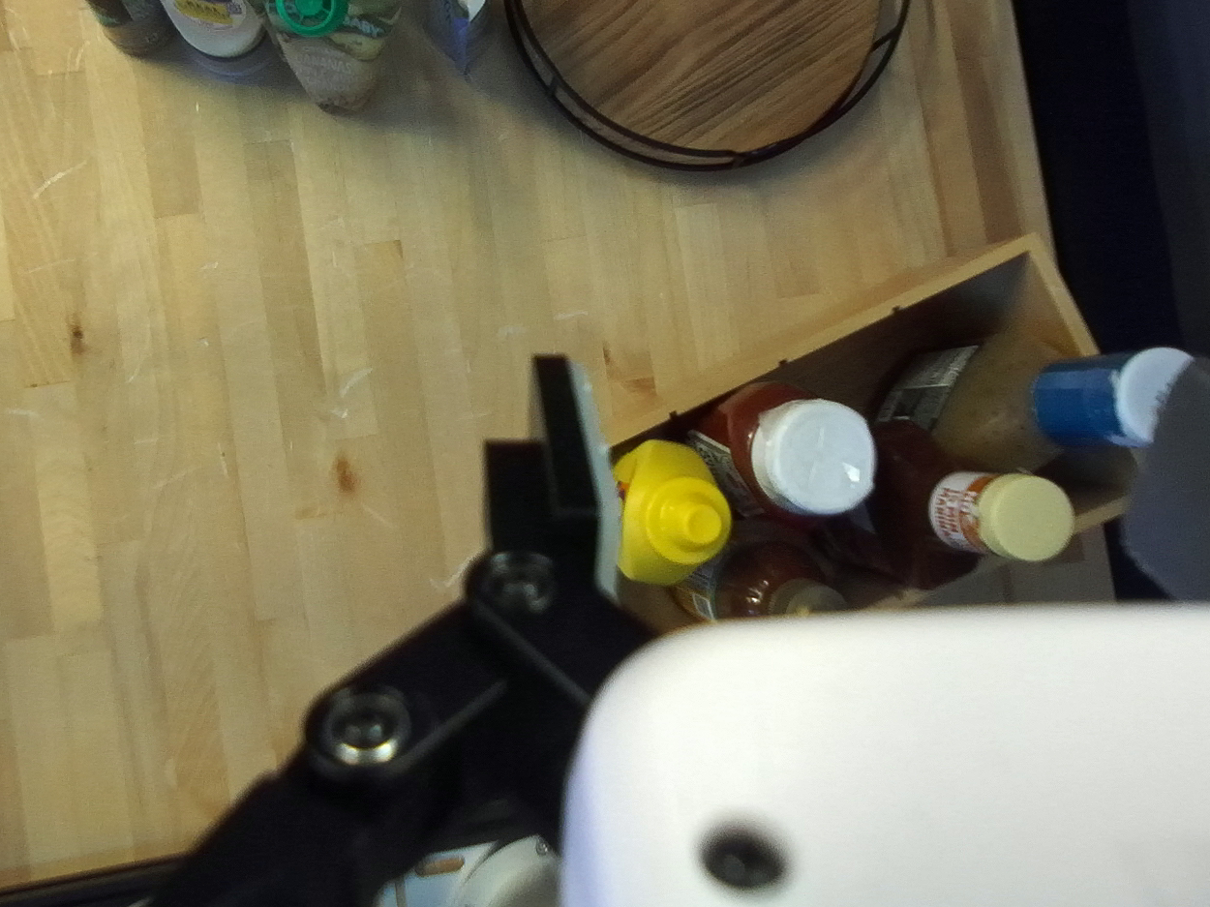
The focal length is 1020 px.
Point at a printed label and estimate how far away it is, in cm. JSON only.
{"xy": [957, 491], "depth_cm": 44.6}
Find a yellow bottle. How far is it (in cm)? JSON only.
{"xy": [674, 516], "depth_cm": 44.6}
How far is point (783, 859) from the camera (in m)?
0.071
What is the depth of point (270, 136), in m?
0.603
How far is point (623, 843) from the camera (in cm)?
7.5
